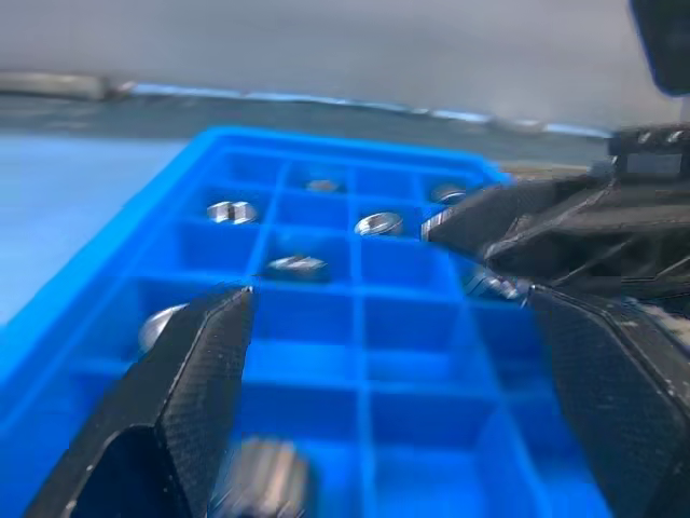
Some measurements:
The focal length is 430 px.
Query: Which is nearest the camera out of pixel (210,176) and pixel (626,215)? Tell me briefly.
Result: Of the two, pixel (210,176) and pixel (626,215), the one nearest the camera is pixel (626,215).
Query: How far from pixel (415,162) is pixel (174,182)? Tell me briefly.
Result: The 3D distance between pixel (174,182) and pixel (415,162) comes to 189 millimeters.
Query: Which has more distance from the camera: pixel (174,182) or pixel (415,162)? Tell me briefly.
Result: Seen from the camera, of pixel (415,162) and pixel (174,182) the further one is pixel (415,162).
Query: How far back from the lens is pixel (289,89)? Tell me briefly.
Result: Seen from the camera, pixel (289,89) lies at a depth of 614 millimeters.
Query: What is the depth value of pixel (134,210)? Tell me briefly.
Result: The range from the camera to pixel (134,210) is 202 millimeters.
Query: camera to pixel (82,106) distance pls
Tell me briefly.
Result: From the lens, pixel (82,106) is about 526 millimeters away.
